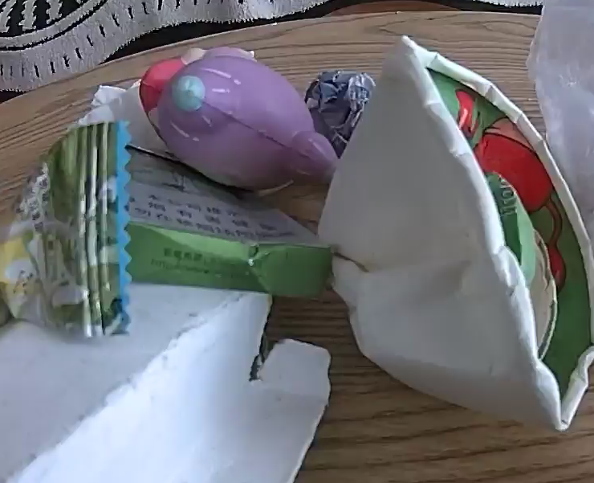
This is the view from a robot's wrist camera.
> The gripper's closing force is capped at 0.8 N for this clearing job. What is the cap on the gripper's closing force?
The gripper's closing force is capped at 0.8 N.
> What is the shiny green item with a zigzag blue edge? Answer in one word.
Wrapper
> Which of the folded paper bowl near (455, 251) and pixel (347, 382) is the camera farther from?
pixel (347, 382)
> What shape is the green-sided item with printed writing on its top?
A flat rectangular box
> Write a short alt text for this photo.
Assorted clutter on a wooden table
